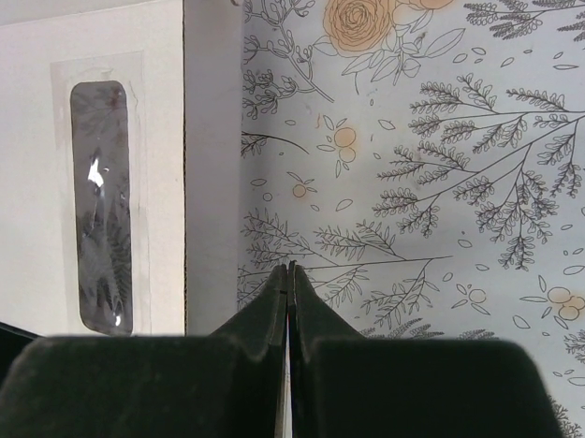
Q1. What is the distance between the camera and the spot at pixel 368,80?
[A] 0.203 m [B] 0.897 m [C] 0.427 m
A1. [A]

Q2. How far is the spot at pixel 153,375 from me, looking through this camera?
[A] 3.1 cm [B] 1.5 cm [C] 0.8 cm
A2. [A]

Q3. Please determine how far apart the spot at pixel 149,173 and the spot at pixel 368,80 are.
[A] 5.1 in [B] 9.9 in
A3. [A]

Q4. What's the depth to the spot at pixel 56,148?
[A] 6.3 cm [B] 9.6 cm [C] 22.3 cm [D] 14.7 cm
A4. [C]

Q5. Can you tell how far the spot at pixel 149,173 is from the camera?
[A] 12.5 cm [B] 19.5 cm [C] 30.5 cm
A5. [B]

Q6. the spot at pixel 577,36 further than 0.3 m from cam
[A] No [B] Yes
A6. [A]

